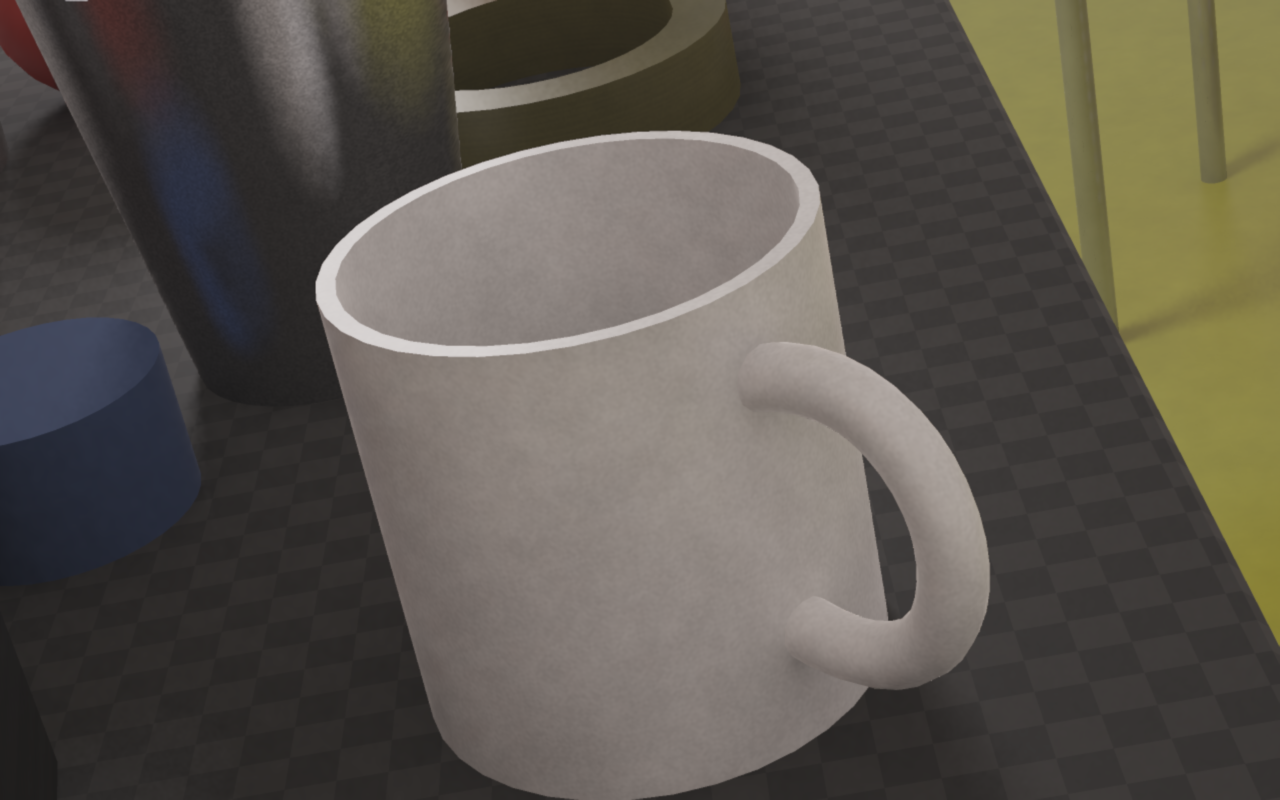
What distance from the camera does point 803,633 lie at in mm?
338

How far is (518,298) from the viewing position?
386 millimetres

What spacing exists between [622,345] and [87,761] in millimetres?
134

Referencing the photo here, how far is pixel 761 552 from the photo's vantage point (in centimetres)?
33.3

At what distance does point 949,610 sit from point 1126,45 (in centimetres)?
266.7

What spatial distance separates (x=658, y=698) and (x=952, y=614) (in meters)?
0.051

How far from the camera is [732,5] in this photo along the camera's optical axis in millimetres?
669

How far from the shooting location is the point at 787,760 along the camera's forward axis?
348 mm

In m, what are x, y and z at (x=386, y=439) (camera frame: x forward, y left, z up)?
(0.332, 0.037, -0.006)

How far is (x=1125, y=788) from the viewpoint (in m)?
0.327

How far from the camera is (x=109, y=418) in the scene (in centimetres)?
43.4

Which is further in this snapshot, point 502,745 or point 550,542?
point 502,745

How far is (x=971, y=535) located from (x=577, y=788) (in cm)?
8.0

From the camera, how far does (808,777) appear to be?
1.125 feet

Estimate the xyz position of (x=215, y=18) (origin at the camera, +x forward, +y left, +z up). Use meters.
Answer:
(0.434, 0.081, 0.073)

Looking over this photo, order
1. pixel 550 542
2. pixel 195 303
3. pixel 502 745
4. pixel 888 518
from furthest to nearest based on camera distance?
pixel 195 303 > pixel 888 518 > pixel 502 745 > pixel 550 542

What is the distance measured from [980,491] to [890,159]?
15.8 cm

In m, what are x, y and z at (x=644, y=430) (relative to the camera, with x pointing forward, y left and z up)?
(0.317, -0.001, -0.004)

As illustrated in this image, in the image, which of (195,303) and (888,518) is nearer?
(888,518)

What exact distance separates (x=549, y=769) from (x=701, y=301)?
81 millimetres

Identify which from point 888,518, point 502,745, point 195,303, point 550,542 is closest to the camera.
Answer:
point 550,542

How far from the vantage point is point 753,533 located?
1.086ft
